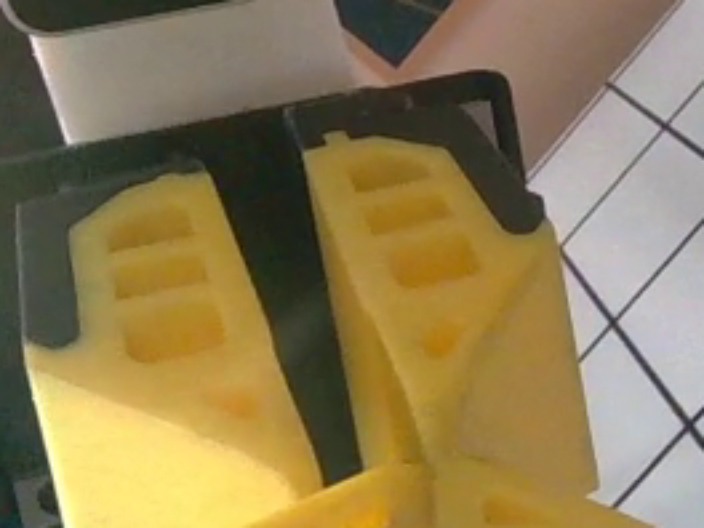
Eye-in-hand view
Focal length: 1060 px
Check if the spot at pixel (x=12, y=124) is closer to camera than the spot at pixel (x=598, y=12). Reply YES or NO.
YES
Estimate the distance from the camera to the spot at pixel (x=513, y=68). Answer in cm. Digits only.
76.6
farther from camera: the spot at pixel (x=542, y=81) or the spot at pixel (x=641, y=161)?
spot at pixel (x=542, y=81)
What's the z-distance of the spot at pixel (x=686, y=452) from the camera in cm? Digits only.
46.8
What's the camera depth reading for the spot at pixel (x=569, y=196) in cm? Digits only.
68.5
